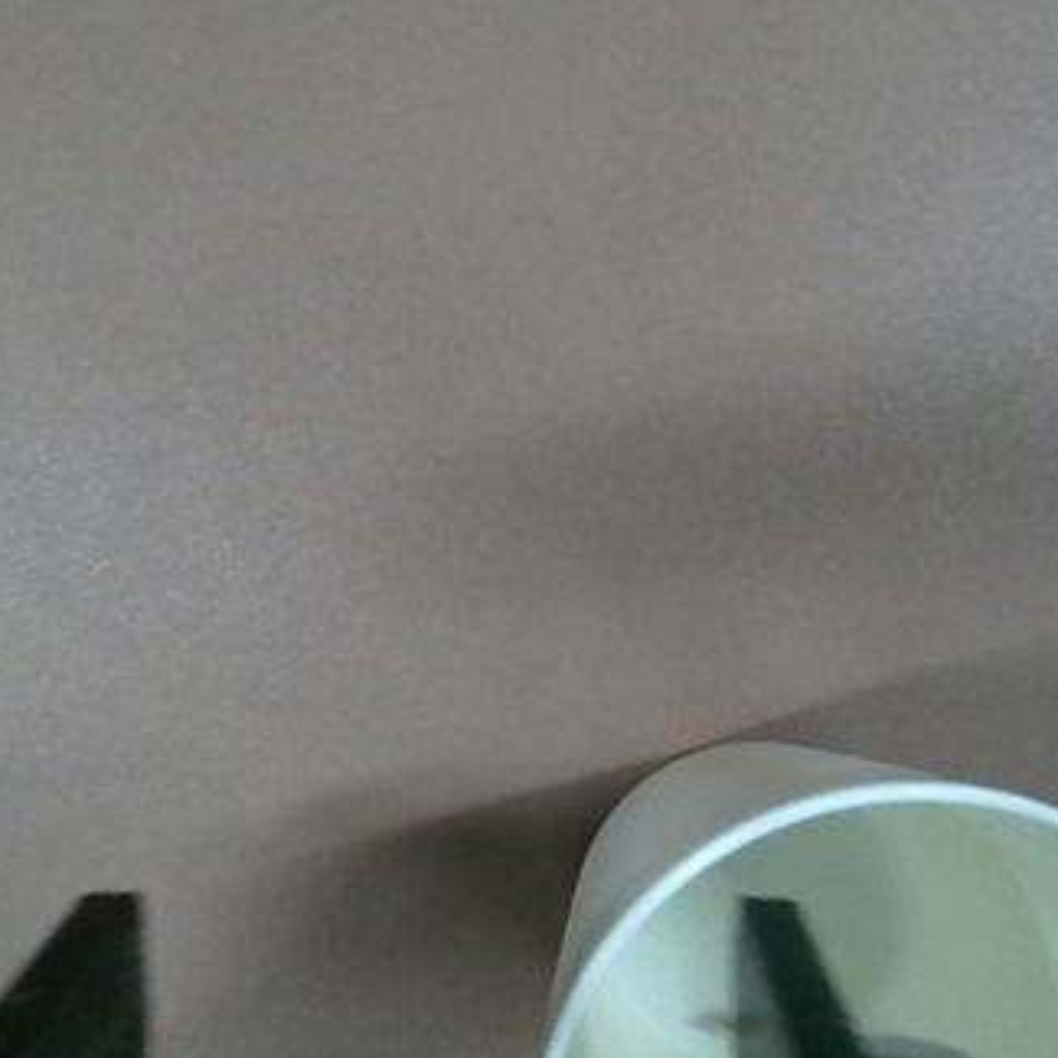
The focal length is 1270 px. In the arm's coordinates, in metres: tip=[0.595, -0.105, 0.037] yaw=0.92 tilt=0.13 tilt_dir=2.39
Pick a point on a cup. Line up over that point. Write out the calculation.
Cup: at (1004, 945)
Spot straight below the gripper: (451, 900)
Gap right in the picture ≈ 0.085 m
Gap up in the picture ≈ -0.006 m
Picture right, in the arm's axes = (cos(yaw), sin(yaw)) = (cos(0.92), sin(0.92)) = (0.606, 0.796)
Picture up, in the arm's axes = (-sin(yaw), cos(yaw)) = (-0.796, 0.606)
Move = gap right × picture right + gap up × picture up = 0.085 × (0.606, 0.796) + (-0.006) × (-0.796, 0.606) = (0.056, 0.064) m
New position = tip + move = (0.595, -0.105) + (0.056, 0.064) = (0.651, -0.041) m
Length of the move = √(0.056² + 0.064²) = 0.085 m
Lined up to begin with (within 0.02 m)? 0.085 ≥ 0.02, so no
